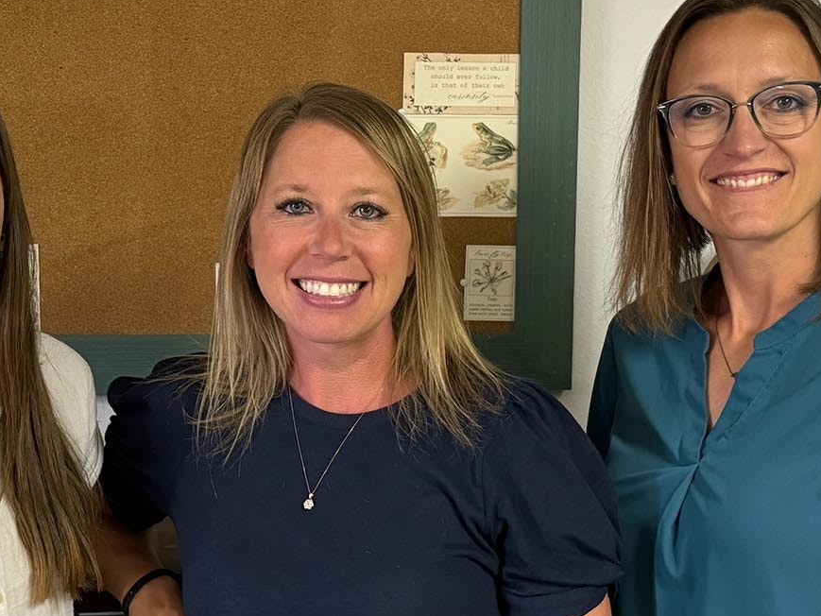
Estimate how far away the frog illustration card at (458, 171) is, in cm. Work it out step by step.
Edge pixels: (407, 120), (516, 120)
True span: about 19.1 cm
Apparent span = 516 - 407 = 109 px
Focal length: about 1090 px
Depth = focal length * true span / apparent span = 1090 * 19.1 / 109 = 191.0 cm
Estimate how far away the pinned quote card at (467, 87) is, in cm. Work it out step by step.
Edge pixels: (402, 83), (519, 84)
True span: about 20.4 cm
Apparent span = sqrt((519 - 402)^2 + (84 - 83)^2) = 117 px
Depth = focal length * true span / apparent span = 1090 * 20.4 / 117 = 190.1 cm
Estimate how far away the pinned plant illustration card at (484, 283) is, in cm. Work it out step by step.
Edge pixels: (487, 245), (487, 322)
True span: about 13.9 cm
Apparent span = 322 - 245 = 77 px
Depth = focal length * true span / apparent span = 1090 * 13.9 / 77 = 196.8 cm
